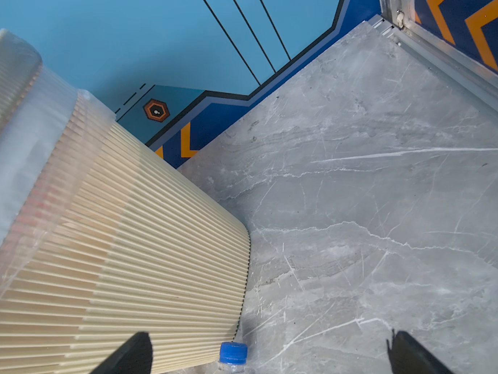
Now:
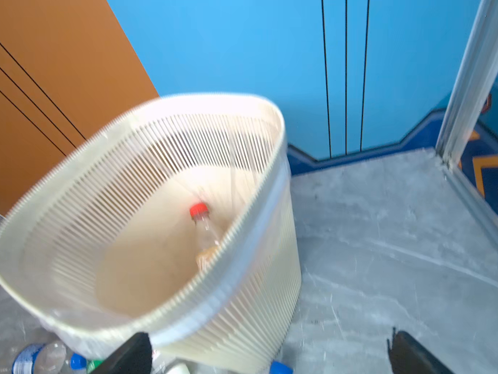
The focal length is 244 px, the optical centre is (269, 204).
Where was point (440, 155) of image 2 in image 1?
[388, 19]
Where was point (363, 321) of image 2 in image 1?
[320, 260]
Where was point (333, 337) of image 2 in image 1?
[290, 291]
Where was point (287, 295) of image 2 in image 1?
[214, 266]
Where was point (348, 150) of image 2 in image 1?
[275, 67]
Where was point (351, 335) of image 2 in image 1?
[309, 281]
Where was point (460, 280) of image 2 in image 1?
[429, 164]
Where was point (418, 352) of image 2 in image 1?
on the gripper
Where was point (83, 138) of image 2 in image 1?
out of view
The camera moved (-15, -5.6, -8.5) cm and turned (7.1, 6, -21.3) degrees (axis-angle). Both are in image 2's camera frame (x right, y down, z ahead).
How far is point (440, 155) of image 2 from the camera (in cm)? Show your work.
In image 1: (388, 19)
Lens distortion: small, but non-square pixels can throw off triangulation
Depth by eye ≈ 58.5 cm
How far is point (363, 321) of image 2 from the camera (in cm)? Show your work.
In image 1: (320, 260)
Lens distortion: small, but non-square pixels can throw off triangulation
Depth by eye ≈ 38.2 cm
